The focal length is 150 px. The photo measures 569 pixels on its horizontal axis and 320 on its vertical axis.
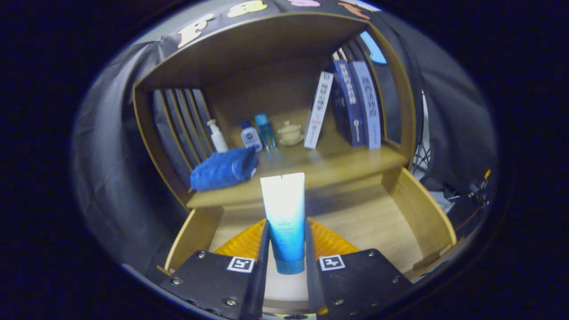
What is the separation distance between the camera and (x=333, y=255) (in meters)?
0.064

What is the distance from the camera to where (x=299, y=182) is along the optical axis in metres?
0.119

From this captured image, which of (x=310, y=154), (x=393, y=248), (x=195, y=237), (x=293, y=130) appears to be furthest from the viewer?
(x=293, y=130)

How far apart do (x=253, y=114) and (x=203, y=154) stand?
0.249 metres

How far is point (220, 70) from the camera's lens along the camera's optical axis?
33.2cm

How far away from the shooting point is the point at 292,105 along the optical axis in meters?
0.495

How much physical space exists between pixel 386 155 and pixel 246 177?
32.6 centimetres

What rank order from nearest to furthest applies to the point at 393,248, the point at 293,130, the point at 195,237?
the point at 393,248 < the point at 195,237 < the point at 293,130

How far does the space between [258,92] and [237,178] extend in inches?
14.84

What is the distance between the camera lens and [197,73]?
27.4 centimetres

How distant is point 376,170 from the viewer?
245 millimetres

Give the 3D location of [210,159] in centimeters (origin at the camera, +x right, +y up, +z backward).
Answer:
(-22.3, 2.2, -37.8)

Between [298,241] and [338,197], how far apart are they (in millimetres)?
275

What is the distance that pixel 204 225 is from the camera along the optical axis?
30.0 cm

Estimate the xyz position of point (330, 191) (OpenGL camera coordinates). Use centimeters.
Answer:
(11.7, -8.1, -38.7)

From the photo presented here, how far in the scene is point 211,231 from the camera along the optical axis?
314 mm

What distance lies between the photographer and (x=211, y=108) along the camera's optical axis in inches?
19.15

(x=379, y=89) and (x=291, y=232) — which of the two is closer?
(x=291, y=232)

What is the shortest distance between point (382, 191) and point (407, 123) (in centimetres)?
21.6

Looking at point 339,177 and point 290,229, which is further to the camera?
point 339,177

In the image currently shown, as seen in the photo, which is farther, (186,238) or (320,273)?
(186,238)

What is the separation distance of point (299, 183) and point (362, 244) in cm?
23.5

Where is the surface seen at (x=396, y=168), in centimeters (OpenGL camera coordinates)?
(24.8, -0.7, -26.4)
